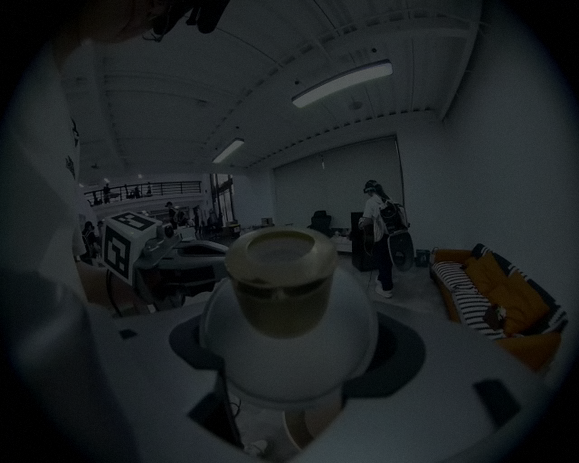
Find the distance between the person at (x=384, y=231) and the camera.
about 1.47 metres
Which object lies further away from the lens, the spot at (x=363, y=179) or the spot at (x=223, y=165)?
the spot at (x=223, y=165)
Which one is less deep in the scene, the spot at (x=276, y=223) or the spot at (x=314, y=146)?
the spot at (x=314, y=146)
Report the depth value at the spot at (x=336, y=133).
about 2.76 metres
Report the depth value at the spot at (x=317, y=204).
about 3.71 metres
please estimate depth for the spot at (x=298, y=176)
about 3.89 metres
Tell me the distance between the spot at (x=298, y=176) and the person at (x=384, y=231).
about 3.05 metres
